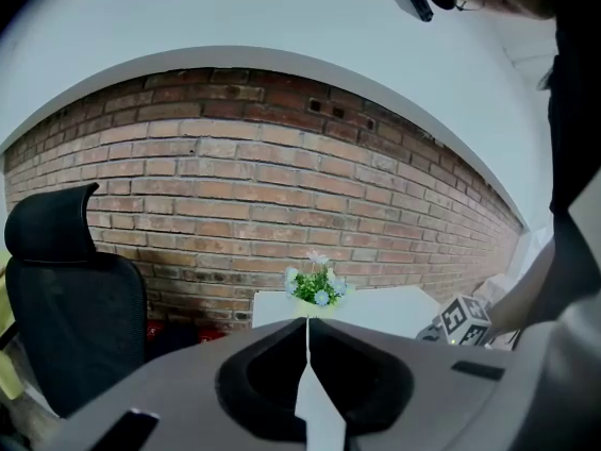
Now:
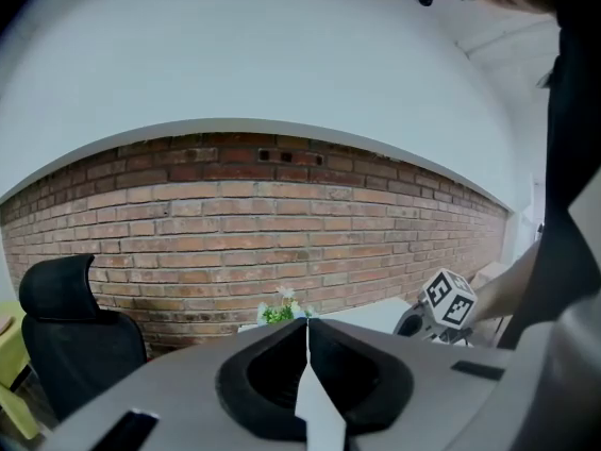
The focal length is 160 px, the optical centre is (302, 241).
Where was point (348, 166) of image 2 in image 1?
[397, 138]
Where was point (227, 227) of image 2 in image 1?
[262, 175]
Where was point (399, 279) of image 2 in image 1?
[421, 267]
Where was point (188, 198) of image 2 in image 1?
[222, 137]
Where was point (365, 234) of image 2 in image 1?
[401, 213]
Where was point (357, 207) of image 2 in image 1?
[400, 183]
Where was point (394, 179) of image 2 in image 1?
[435, 163]
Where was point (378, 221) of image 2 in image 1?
[415, 202]
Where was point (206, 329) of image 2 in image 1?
[218, 291]
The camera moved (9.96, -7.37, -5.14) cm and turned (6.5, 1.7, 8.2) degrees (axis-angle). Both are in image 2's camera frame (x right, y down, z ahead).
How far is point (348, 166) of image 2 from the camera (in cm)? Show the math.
In image 1: (397, 138)
Lens distortion: too large to triangulate
Depth ~ 58.4 cm
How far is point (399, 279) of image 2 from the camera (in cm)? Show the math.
In image 1: (421, 267)
Lens distortion: too large to triangulate
Depth ~ 77.8 cm
